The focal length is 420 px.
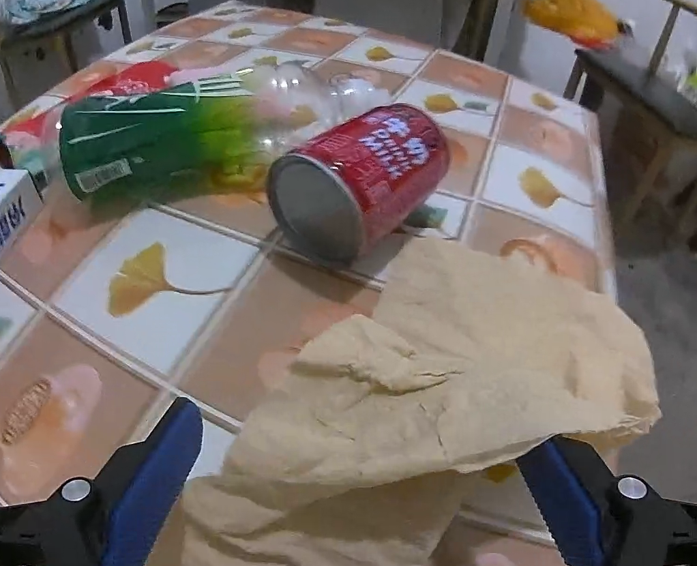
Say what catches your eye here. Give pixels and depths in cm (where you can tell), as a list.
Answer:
- crumpled brown paper (447, 363)
- red drink can (365, 179): 20.0 cm
- green plastic bottle (154, 144): 23.4 cm

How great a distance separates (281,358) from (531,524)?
14.5cm

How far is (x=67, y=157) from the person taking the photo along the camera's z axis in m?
0.215

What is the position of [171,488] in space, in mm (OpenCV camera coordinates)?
(-44, 51, 90)

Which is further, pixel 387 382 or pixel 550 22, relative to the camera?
pixel 550 22

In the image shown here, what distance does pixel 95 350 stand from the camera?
0.643ft

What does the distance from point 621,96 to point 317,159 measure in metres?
1.008

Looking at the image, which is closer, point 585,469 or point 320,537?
point 585,469

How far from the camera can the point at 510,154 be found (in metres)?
0.343

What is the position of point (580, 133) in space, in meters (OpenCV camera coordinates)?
(0.258, -0.169, 0.398)

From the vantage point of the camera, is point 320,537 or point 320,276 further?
point 320,276

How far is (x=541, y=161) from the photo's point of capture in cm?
34.2

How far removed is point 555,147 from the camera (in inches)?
14.35

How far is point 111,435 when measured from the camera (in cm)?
16.9

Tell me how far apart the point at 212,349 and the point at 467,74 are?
17.33 inches

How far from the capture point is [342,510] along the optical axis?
0.137 m

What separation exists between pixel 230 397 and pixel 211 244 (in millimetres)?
102

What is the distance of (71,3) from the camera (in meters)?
0.958
